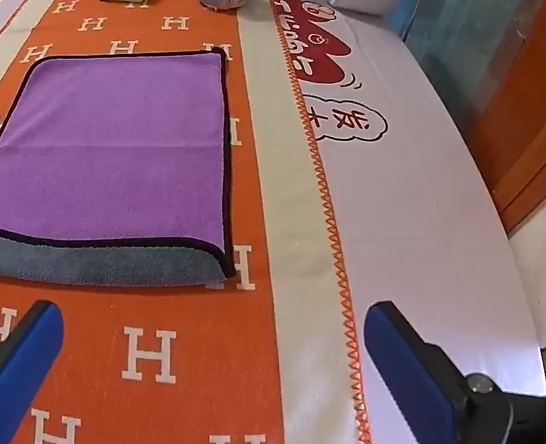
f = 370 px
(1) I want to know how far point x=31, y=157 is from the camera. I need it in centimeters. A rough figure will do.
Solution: 35 centimeters
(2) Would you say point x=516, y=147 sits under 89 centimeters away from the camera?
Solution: yes
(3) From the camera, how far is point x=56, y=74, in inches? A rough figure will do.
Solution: 17 inches
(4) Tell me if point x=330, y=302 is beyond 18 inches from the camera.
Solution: no
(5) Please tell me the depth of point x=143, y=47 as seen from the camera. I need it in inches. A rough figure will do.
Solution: 20 inches
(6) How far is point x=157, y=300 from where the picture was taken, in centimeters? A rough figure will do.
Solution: 31 centimeters
